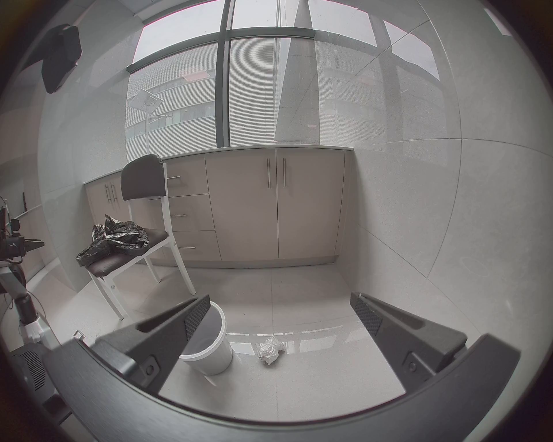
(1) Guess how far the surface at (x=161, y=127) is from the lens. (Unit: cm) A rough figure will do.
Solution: ~100 cm
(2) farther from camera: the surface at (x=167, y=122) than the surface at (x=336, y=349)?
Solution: yep
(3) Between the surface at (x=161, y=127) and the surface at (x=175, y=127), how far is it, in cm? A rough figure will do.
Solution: ~17 cm
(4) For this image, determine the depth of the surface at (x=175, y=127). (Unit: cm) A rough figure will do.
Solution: ~102 cm
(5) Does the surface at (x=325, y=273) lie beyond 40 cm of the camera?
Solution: yep
